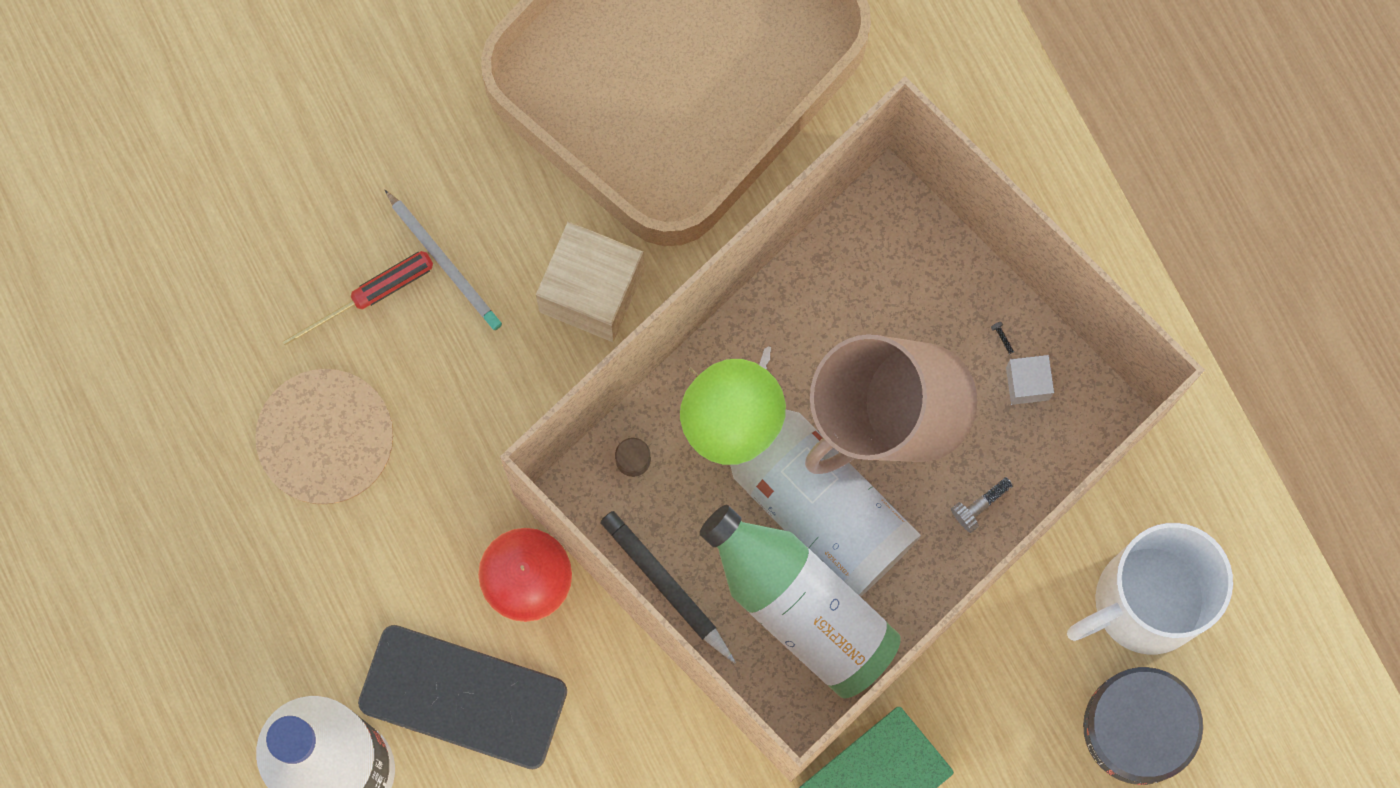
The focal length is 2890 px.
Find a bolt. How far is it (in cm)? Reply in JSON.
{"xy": [979, 505], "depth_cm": 216.5}
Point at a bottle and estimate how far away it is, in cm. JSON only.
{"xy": [827, 507], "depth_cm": 211.1}
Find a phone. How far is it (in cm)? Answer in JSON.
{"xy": [463, 697], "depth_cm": 214.7}
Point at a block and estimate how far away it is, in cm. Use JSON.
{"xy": [1029, 379], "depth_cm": 217.1}
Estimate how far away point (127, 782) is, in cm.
214.2
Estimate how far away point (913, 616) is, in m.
2.166
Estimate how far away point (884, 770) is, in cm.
210.8
